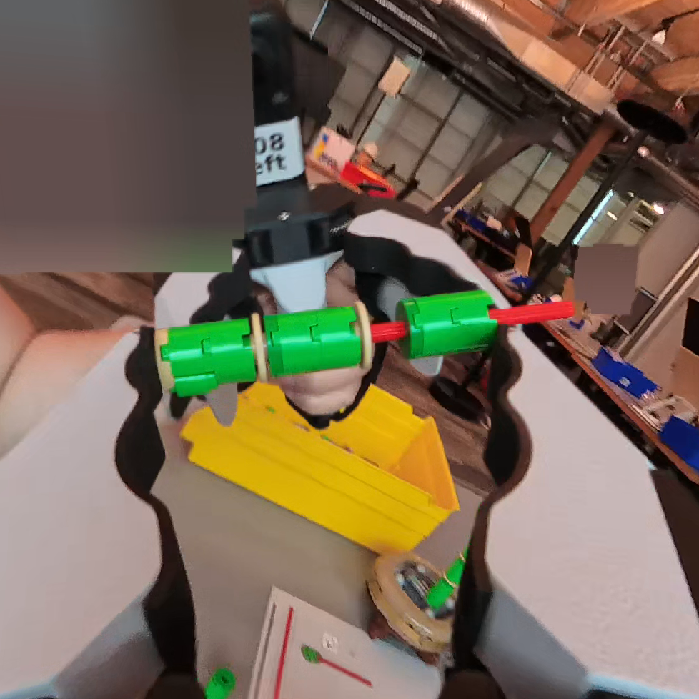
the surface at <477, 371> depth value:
385.7 cm
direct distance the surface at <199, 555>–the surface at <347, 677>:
16.1 cm
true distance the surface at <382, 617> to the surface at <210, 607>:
16.2 cm
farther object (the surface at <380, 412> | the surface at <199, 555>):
The surface at <380, 412>
